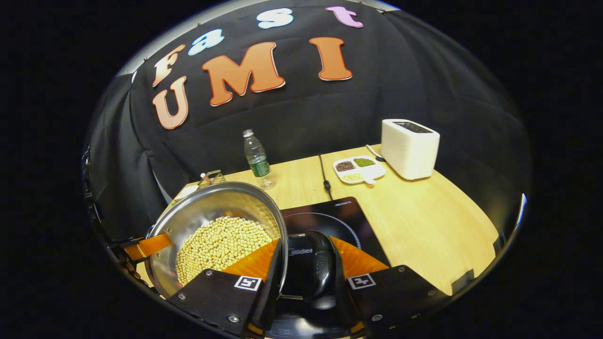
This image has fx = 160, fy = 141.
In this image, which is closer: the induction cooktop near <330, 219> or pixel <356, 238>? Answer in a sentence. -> Measured from the camera, the closer of the induction cooktop near <330, 219> and pixel <356, 238> is pixel <356, 238>.
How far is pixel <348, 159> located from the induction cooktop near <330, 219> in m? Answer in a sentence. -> A string stretched from pixel <348, 159> to the induction cooktop near <330, 219> would measure 0.327 m.
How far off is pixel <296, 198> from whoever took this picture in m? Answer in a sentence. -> As far as I can tell, pixel <296, 198> is 0.436 m from the camera.
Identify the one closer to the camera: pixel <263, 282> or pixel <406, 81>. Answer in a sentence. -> In the comparison between pixel <263, 282> and pixel <406, 81>, the closer to the camera is pixel <263, 282>.
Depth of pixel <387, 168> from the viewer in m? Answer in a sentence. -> From the viewpoint of this photo, pixel <387, 168> is 0.448 m away.
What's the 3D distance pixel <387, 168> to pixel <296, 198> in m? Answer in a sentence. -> A straight line from pixel <387, 168> to pixel <296, 198> would be 0.318 m long.
